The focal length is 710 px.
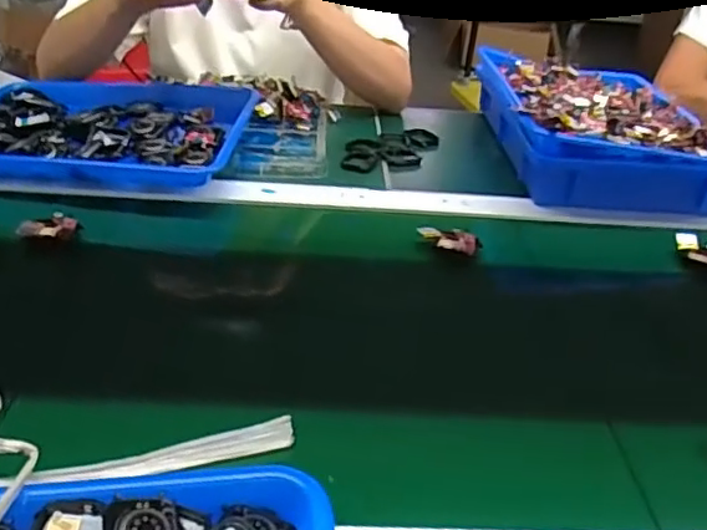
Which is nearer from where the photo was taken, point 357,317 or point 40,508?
point 40,508

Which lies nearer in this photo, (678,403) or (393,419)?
(393,419)

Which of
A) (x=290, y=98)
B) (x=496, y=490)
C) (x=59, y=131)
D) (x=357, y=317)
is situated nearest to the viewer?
(x=496, y=490)

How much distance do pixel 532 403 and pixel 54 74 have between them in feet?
3.283

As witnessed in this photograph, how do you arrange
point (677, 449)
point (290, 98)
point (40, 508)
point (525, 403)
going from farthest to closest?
point (525, 403) > point (290, 98) > point (677, 449) > point (40, 508)

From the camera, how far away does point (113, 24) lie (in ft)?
2.702

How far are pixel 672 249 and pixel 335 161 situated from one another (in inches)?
14.58

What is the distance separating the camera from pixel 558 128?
71.8cm

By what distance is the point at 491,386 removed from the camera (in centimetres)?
133.5

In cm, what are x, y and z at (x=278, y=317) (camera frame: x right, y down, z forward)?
(-13.1, 9.2, 122.9)

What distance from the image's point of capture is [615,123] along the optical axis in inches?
28.86

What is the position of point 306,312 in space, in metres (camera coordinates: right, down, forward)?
(-0.081, 0.083, 1.222)

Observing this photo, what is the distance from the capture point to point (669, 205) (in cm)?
75.6

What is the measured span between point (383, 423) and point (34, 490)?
43.2cm

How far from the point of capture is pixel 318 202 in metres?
0.743

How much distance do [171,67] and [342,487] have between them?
27.09 inches

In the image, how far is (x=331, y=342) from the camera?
1227 mm

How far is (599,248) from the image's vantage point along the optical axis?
2.457 feet

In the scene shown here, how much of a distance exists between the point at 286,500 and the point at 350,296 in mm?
821

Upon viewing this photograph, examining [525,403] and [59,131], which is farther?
[525,403]

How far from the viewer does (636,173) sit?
74.1 centimetres

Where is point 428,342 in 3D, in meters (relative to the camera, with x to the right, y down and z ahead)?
(0.134, 0.139, 1.260)

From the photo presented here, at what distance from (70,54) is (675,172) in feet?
2.378
